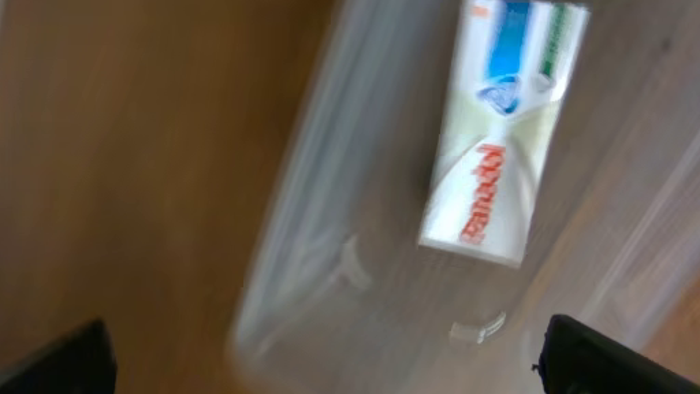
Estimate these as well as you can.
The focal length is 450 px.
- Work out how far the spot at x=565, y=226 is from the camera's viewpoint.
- Somewhere near 23.7 cm.
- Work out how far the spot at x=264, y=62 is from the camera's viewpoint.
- Somewhere near 26.8 cm.
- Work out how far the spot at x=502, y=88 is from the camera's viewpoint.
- Somewhere near 20.4 cm.
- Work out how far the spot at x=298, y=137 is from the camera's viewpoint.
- Somewhere near 27.1 cm.
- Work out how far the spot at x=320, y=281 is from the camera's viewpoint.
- Somewhere near 28.7 cm.
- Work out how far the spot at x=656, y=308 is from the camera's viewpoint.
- Somewhere near 23.2 cm.
